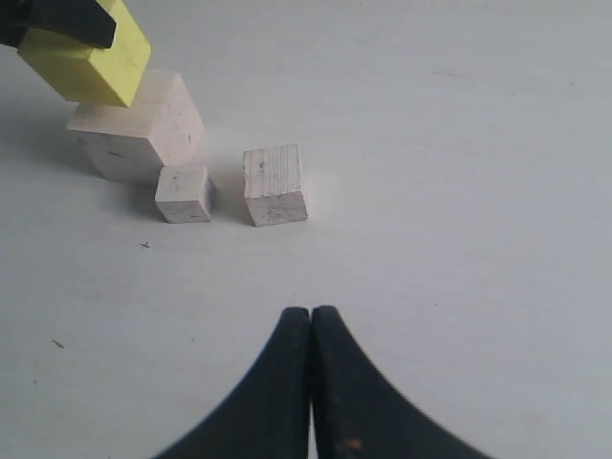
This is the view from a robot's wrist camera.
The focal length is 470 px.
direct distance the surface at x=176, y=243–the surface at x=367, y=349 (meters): 0.196
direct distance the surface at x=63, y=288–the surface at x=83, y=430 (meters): 0.127
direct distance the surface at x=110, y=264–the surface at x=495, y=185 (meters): 0.352
